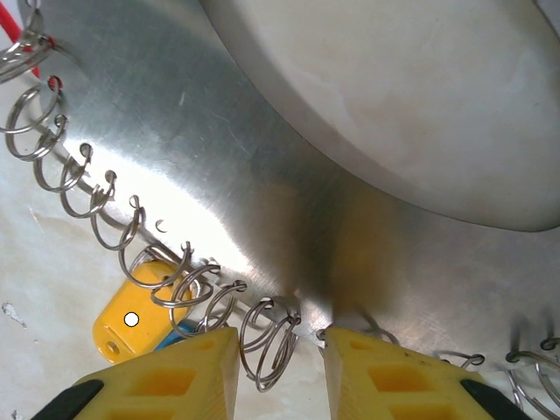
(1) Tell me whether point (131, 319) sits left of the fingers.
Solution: Yep
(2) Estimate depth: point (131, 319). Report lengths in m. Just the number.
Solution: 0.115
